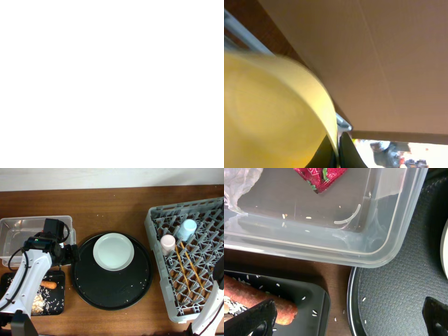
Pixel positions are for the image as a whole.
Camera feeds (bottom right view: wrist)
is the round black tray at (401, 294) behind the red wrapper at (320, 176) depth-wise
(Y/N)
Y
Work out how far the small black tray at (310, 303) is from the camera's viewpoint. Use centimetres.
~21.7 centimetres
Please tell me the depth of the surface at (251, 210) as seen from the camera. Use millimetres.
~192 millimetres
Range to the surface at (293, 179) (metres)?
~0.182 metres
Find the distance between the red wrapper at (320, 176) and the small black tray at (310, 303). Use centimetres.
~16.4 centimetres
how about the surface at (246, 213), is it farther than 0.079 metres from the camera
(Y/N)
Y
